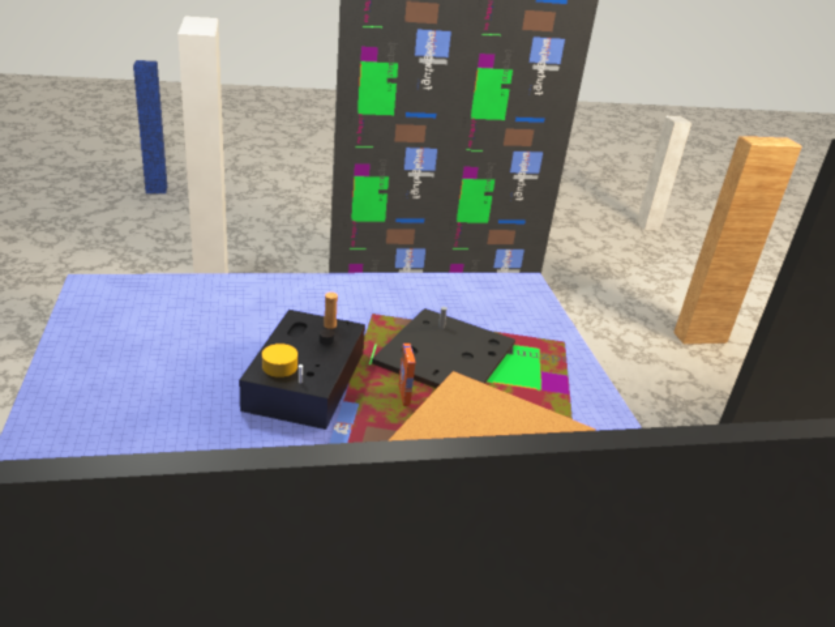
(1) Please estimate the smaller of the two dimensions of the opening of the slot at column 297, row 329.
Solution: 2.4 cm
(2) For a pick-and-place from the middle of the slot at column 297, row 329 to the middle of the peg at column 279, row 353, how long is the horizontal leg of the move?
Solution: 10.1 cm
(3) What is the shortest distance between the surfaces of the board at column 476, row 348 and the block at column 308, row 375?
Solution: 2.0 cm
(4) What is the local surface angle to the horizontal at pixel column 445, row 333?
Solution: 2 degrees
